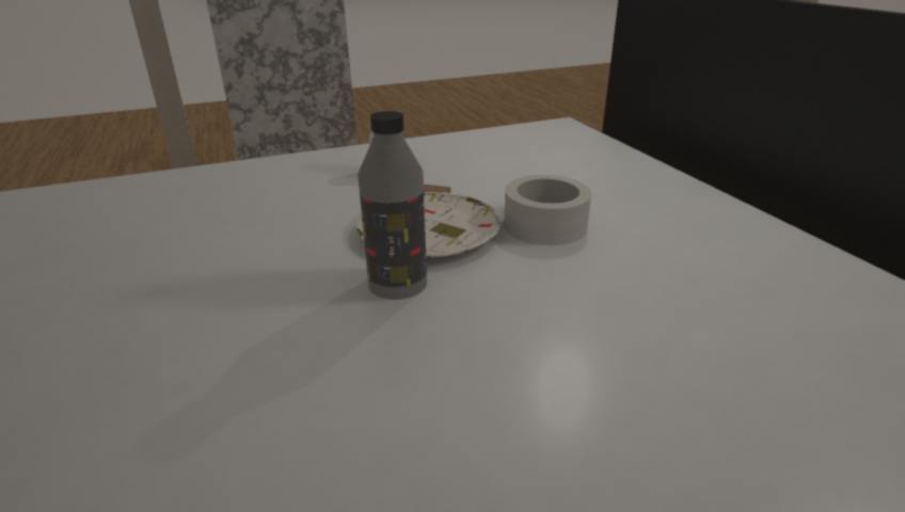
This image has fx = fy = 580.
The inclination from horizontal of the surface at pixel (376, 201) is 90°.
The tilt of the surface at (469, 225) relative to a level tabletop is 0°.
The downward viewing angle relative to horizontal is 30°.
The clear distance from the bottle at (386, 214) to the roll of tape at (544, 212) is 136 mm.
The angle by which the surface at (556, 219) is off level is 90°.
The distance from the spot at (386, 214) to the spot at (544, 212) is 208 mm.
